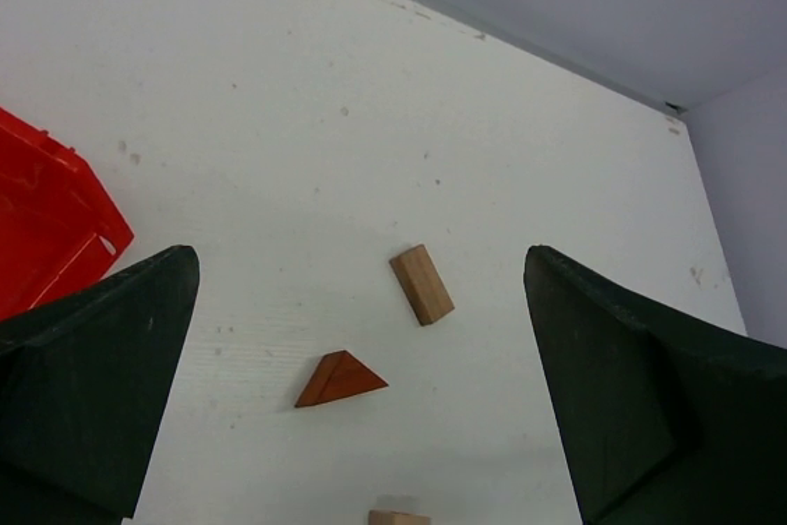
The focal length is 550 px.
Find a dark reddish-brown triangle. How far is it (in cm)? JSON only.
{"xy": [341, 377], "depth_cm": 35.5}
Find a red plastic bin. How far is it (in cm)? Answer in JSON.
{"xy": [28, 231], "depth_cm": 30.4}
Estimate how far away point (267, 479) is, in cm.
33.3
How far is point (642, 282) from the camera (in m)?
0.646
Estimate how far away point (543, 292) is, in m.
0.134
